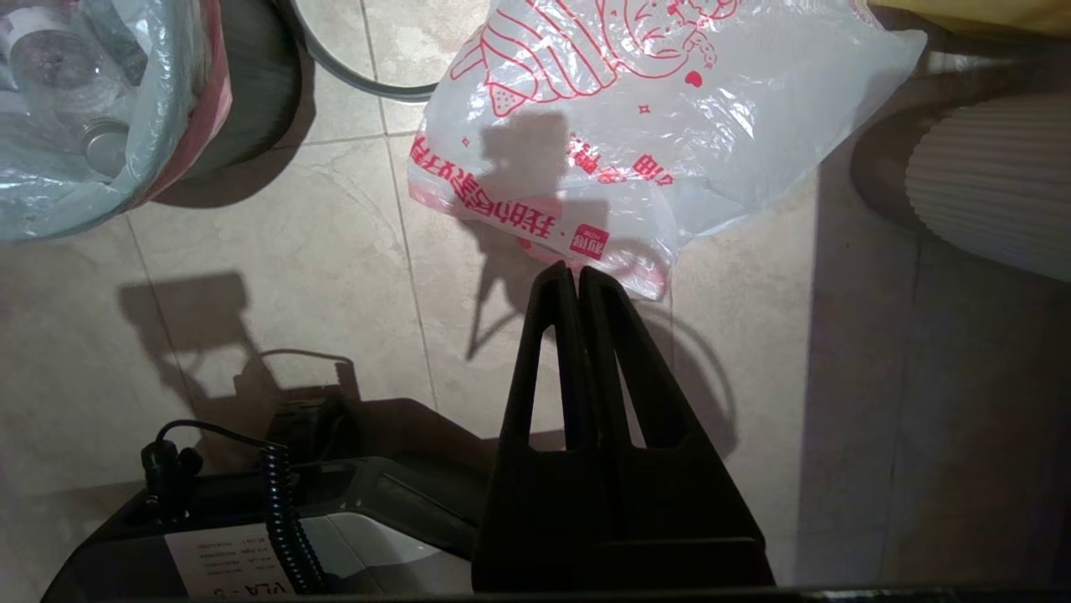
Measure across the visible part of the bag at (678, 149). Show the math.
Real size: about 40.7 cm
Endpoints: (412, 149), (832, 149)
Size in the image = 832 - 412 = 420 px
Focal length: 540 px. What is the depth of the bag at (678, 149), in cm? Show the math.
Depth = focal length * real size / size in the image = 540 * 40.7 / 420 = 52.3 cm
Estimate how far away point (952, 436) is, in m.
0.738
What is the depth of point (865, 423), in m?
0.726
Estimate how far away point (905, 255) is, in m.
0.655
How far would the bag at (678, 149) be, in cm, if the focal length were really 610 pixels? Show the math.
Depth = focal length * real size / size in the image = 610 * 40.7 / 420 = 59.1 cm
